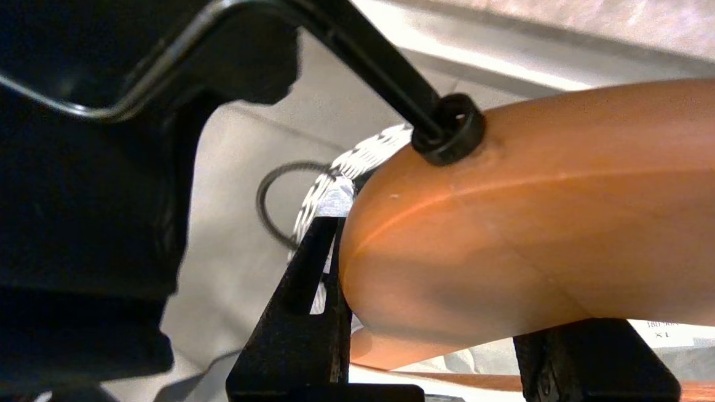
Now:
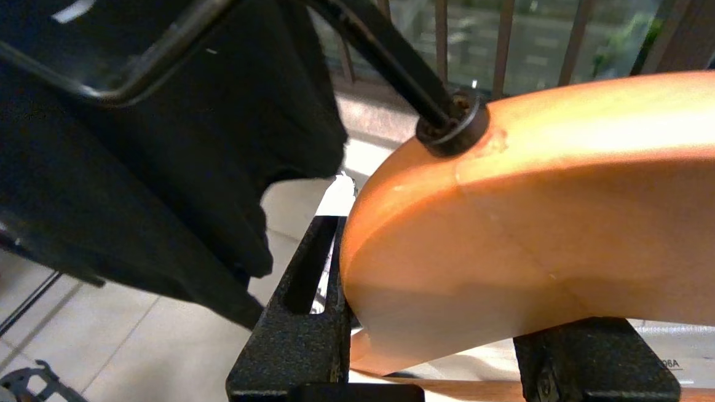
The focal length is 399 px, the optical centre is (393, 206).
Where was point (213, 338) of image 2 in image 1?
[221, 252]
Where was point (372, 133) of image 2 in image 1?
out of view
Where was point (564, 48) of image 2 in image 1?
out of view
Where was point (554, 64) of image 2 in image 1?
out of view
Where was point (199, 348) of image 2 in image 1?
[210, 263]
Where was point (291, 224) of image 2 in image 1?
[286, 110]
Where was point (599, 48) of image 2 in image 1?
out of view
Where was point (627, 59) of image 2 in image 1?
out of view
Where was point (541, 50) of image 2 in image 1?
out of view
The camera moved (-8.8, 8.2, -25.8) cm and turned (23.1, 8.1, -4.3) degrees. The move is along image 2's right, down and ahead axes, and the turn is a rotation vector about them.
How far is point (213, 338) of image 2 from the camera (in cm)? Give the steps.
In image 1: (221, 252)
Lens distortion: small
With the camera's turn undone = (221, 252) rotated by (-23.1, -8.1, 4.3) degrees = (107, 426)
Parallax in x = 107 - 213 = -106 px
Pixels from centre = 107 - 393 = -286 px
Depth = (focal length × move right - pixels from centre × move ahead) / parallax = (399 × (-8.8) - (-286) × (-25.8)) / (-106) = (-3511.2 - 7378.8) / (-106) = -10890 / (-106) = 102.7 cm
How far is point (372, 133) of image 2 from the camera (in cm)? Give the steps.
In image 1: out of view, so can't triangulate
Depth ≈ 100.2 cm
